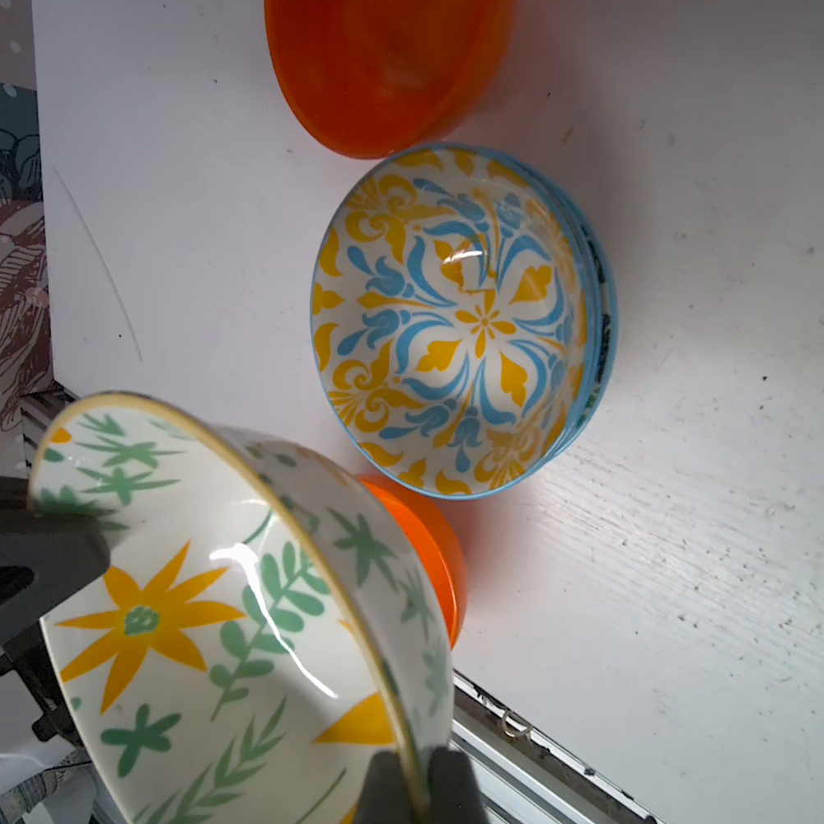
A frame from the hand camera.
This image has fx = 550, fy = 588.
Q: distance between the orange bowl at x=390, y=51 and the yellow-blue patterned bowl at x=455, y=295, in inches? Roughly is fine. 4in
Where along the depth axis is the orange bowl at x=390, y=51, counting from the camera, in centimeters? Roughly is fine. 25cm
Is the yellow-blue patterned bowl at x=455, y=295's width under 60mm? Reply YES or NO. NO
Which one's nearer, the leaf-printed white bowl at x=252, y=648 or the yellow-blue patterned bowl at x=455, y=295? the leaf-printed white bowl
